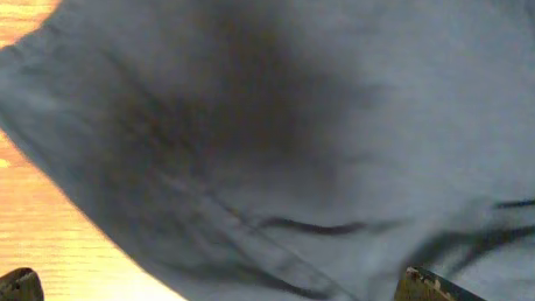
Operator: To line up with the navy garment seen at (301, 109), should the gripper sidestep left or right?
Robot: Right
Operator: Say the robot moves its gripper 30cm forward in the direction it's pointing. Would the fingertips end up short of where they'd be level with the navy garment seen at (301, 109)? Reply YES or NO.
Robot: NO
